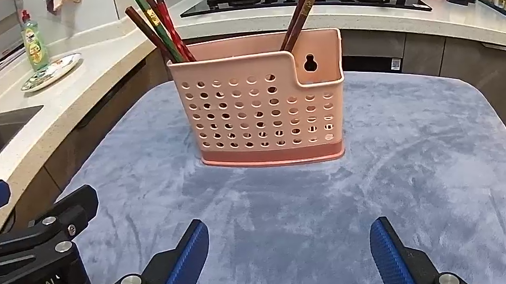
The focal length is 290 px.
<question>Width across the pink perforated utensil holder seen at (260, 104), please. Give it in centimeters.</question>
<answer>18.0 centimeters</answer>
